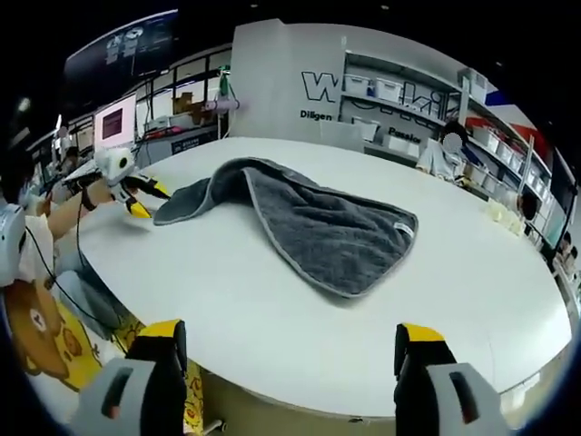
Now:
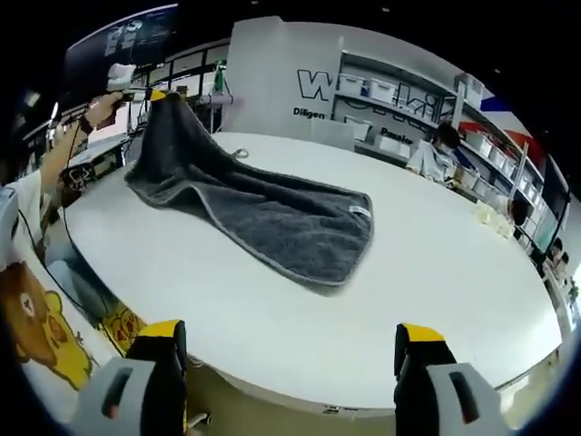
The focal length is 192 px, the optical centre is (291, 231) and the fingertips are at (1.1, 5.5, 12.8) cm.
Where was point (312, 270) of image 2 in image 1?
[329, 277]
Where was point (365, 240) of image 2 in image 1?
[396, 258]
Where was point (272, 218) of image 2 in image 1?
[305, 223]
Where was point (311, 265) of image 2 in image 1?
[330, 273]
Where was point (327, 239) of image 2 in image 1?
[355, 250]
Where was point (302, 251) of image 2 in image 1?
[325, 257]
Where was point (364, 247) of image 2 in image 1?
[392, 264]
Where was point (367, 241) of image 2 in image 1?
[398, 259]
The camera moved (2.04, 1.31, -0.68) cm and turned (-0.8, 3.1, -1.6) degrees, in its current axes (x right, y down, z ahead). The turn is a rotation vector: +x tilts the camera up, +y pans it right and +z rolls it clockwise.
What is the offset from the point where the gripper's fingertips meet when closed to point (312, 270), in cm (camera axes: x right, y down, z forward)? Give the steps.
Same point in image 1: (329, 277)
Lens distortion: too large to triangulate
Estimated depth ≈ 25.3 cm
Right of the camera = (x - centre x) * depth / focal length = (312 - 291) * 25.3 / 192 = 2.8 cm
Down from the camera = (y - centre y) * depth / focal length = (270 - 231) * 25.3 / 192 = 5.1 cm
From the fingertips = (right, down, depth) - fingertips = (2.8, 5.1, 25.3) - (1.1, 5.5, 12.8) = (1.7, -0.4, 12.5) cm
Between the fingers? no
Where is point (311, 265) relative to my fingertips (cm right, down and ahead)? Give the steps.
Same point in image 1: (330, 273)
Lens distortion: small
Corrected for the turn = (330, 273) rotated by (0.8, -3.1, 1.6) degrees = (318, 271)
Disparity in x = 318 - 311 = 7 px, too small to triangulate
Estimated depth ≈ 26.0 cm
Right of the camera = (x - centre x) * depth / focal length = (311 - 291) * 26.0 / 192 = 2.7 cm
Down from the camera = (y - centre y) * depth / focal length = (265 - 231) * 26.0 / 192 = 4.6 cm
From the fingertips = (right, down, depth) - fingertips = (2.7, 4.6, 26.0) - (1.1, 5.5, 12.8) = (1.6, -0.9, 13.2) cm
Between the fingers? no
